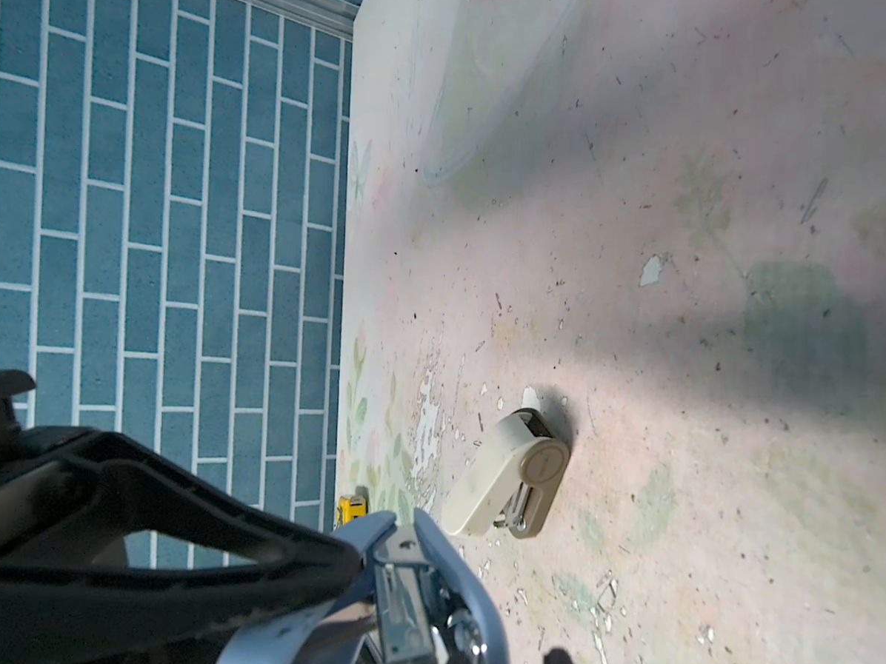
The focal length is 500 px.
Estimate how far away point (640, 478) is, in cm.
20.2
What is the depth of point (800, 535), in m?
0.15
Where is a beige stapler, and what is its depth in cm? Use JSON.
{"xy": [505, 494], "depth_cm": 23.8}
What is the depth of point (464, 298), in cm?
35.0
